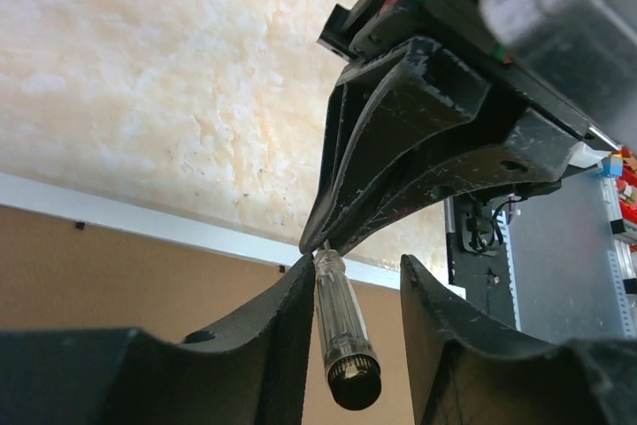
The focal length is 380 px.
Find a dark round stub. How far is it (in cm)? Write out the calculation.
Pixel: (354, 380)
Opposite edges: (331, 391), (379, 374)
Size in pixels = √((379 - 331)² + (391 - 374)²) = 51 px
Actual size ≈ 1.4 cm
Depth = focal length × actual size / size in pixels = 380 × 1.4 / 51 = 10.4 cm
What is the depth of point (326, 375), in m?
0.103
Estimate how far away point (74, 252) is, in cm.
23.2
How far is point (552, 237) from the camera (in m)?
0.639
